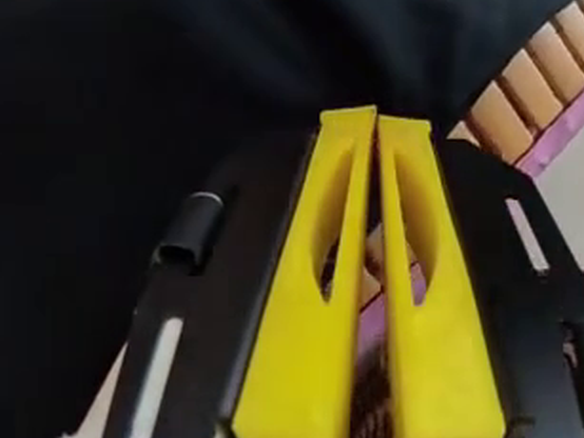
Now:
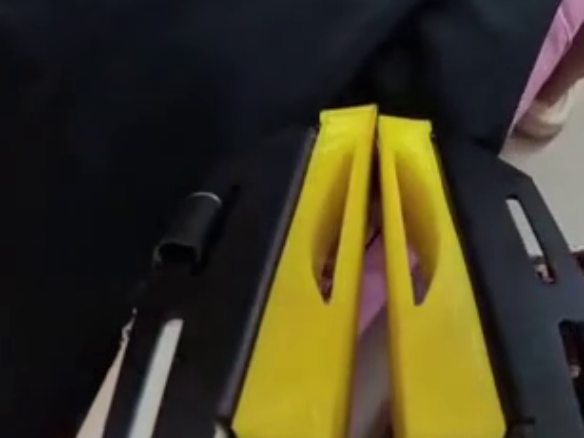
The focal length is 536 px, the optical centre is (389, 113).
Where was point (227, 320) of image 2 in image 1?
on the gripper
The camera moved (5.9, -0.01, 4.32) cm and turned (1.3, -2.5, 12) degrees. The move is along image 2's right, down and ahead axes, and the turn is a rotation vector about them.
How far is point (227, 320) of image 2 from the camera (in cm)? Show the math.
Same point in image 1: it moves with the camera, so can't triangulate
Estimated depth ≈ 7.3 cm
